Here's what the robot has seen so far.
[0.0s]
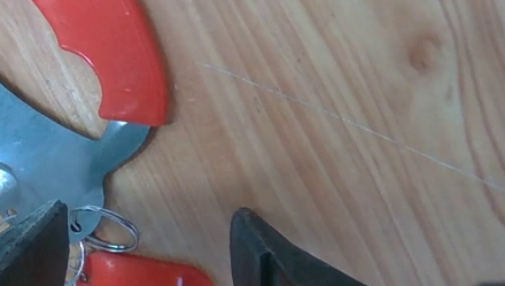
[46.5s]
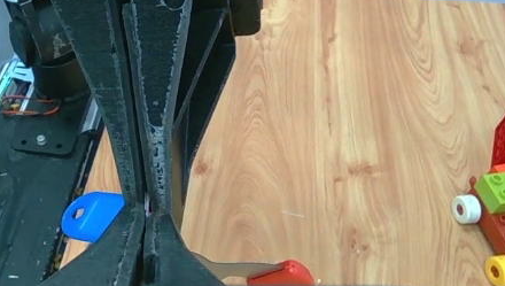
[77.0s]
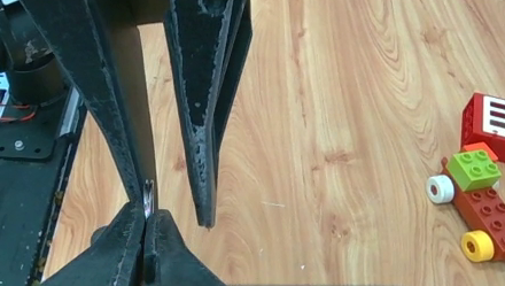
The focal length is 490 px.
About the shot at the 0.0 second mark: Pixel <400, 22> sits 0.127 m from the camera.
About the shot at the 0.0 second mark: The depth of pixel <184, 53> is 0.136 m.
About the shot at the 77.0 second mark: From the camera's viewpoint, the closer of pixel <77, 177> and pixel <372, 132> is pixel <77, 177>.
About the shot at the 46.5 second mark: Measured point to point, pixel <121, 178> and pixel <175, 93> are 0.031 m apart.
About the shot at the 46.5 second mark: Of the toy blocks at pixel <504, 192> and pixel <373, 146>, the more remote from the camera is pixel <373, 146>.
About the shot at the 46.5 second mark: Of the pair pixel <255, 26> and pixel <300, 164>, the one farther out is pixel <300, 164>.
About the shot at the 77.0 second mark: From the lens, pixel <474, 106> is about 0.580 m away.
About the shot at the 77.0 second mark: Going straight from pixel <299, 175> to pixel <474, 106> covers 0.209 m.
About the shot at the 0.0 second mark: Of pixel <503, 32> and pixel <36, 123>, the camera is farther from pixel <36, 123>.
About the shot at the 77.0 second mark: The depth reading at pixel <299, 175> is 0.531 m.
